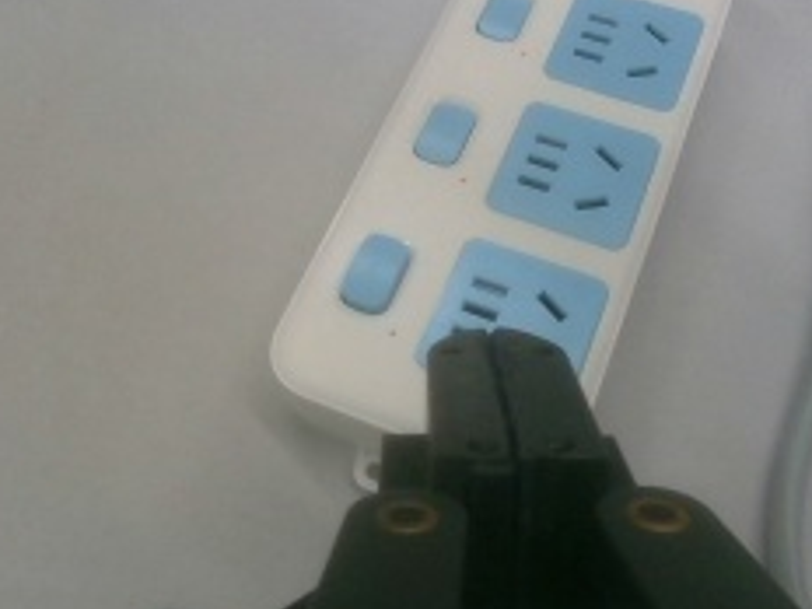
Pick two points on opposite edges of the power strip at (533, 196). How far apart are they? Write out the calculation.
Real size ≈ 7.0 cm
Edges: (386, 123), (643, 251)
Size in pixels = √((643 - 386)² + (251 - 123)²) = 287 px
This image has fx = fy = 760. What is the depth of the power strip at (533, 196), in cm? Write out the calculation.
Depth = focal length × real size / size in pixels = 760 × 7.0 / 287 = 18.5 cm
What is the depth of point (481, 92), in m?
0.191
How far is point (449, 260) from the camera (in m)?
0.172
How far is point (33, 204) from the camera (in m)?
0.216
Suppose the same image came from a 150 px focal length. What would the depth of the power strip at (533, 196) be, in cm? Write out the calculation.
Depth = focal length × real size / size in pixels = 150 × 7.0 / 287 = 3.7 cm
